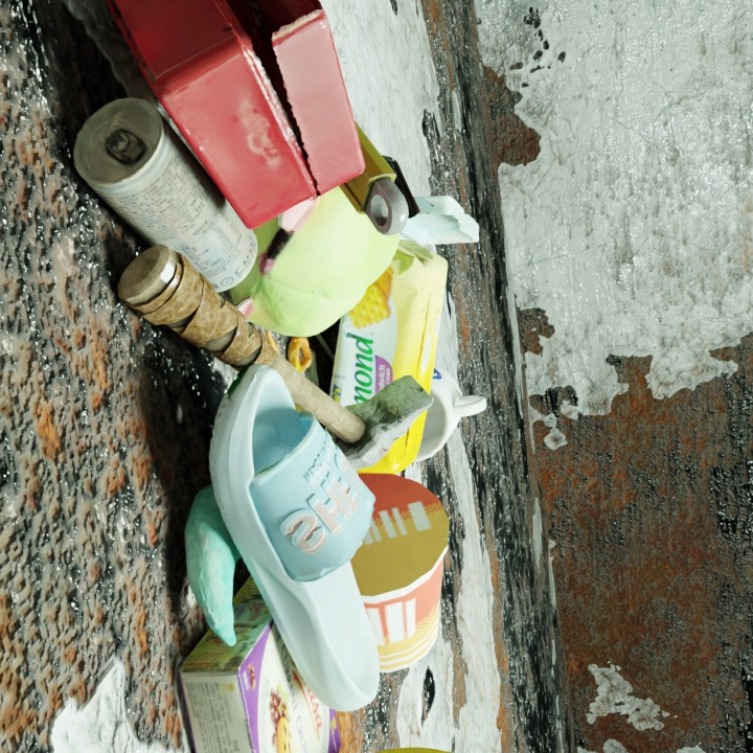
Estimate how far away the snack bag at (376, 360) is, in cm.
87.8
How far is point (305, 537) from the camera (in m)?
0.561
